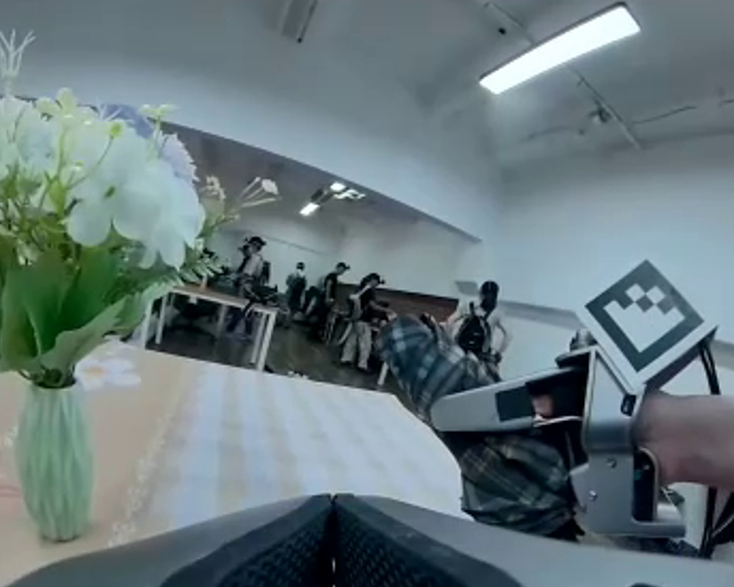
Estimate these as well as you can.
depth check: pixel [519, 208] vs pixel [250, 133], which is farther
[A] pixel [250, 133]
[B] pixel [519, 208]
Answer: B
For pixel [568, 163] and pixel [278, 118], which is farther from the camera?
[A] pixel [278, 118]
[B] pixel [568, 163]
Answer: B
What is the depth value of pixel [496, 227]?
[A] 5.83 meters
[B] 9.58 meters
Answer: A
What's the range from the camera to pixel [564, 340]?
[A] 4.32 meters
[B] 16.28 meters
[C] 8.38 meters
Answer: A
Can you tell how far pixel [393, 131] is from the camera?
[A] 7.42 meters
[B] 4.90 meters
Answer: B
